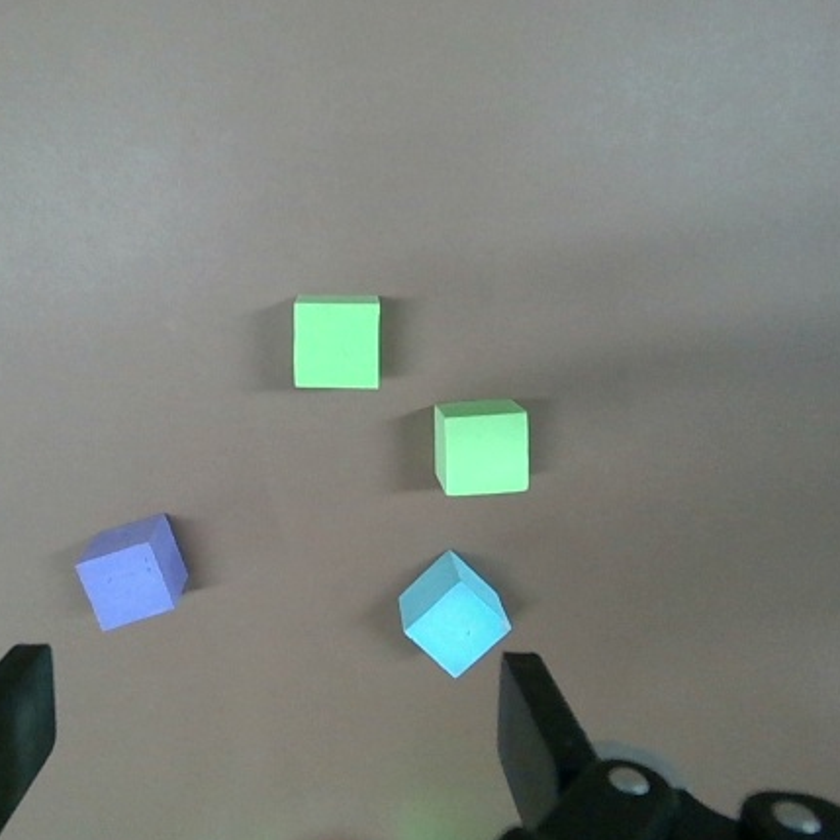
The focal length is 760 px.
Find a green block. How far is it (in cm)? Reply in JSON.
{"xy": [482, 435], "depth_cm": 54.9}
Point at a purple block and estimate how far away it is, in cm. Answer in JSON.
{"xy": [134, 572], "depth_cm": 57.5}
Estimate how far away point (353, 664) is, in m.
0.656
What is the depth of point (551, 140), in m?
0.561
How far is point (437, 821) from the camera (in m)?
0.691
